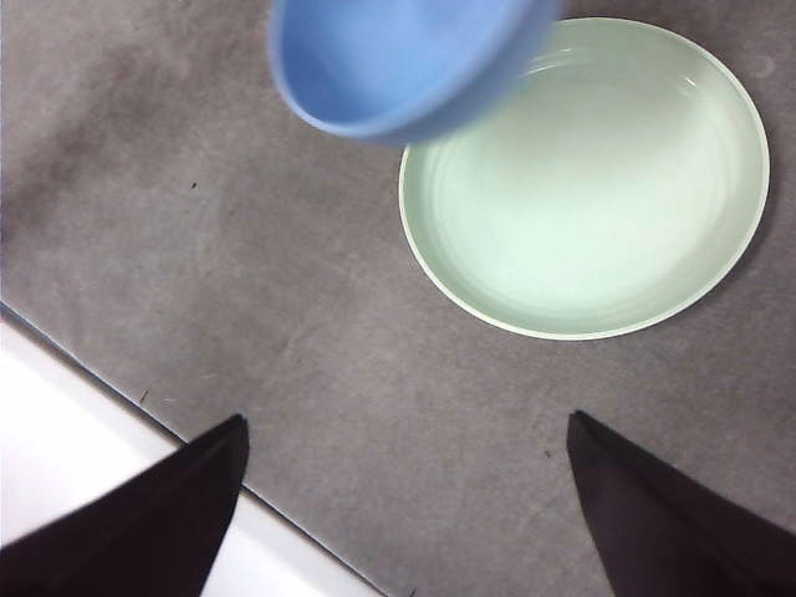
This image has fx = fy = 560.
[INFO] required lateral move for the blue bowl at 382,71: left
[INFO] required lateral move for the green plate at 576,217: right
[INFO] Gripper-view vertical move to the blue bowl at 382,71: up
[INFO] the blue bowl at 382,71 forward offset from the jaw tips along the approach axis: 228 mm
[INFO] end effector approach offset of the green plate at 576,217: 225 mm
